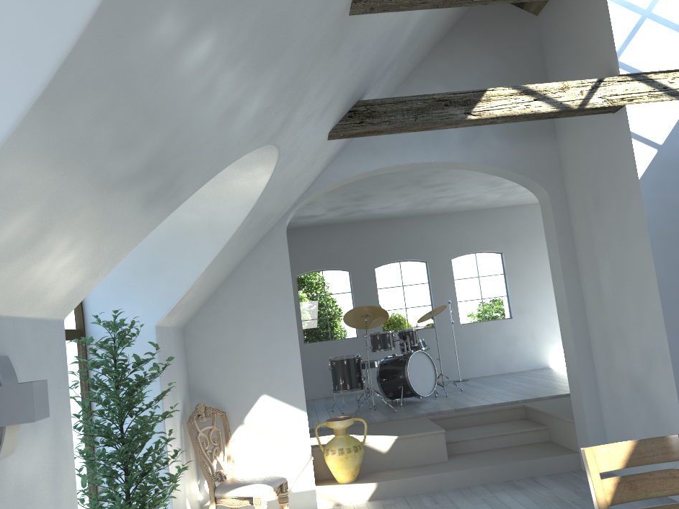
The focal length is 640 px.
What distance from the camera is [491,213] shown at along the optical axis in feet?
37.7

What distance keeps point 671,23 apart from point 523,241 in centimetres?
658

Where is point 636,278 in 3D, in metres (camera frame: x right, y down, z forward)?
(2.39, 0.19, 5.13)

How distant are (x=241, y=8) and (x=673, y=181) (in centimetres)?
414

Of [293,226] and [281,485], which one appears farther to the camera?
[293,226]

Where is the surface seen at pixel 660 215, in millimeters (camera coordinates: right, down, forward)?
(2478, -303, 4914)

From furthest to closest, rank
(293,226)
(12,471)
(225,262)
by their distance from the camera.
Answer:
(293,226) > (225,262) > (12,471)

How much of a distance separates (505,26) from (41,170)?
18.6 feet

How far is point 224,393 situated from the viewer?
18.9ft

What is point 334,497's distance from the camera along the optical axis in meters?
5.96

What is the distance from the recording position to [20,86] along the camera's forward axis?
1454mm

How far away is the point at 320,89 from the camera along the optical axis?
364 centimetres

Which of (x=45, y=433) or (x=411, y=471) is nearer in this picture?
(x=45, y=433)

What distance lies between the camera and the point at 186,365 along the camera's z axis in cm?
570

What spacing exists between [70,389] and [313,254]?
23.3 ft

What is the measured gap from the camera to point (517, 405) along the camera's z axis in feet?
24.8

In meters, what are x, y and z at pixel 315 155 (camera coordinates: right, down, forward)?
(-0.19, -0.78, 5.05)

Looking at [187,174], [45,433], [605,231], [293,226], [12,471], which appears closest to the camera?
[12,471]

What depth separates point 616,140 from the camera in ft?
17.1

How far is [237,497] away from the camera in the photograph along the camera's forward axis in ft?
16.5

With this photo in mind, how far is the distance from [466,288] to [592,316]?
17.9ft

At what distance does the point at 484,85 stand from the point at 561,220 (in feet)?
5.01
